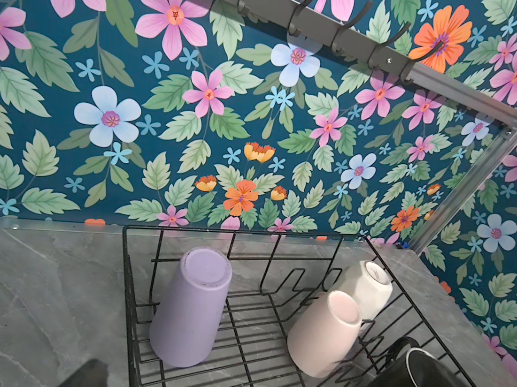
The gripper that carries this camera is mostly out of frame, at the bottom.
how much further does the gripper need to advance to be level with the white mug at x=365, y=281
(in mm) 317 mm
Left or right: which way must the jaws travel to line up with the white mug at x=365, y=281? right
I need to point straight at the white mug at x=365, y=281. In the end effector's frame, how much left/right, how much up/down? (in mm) right 160 mm and down 238 mm
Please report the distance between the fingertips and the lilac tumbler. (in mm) 274 mm
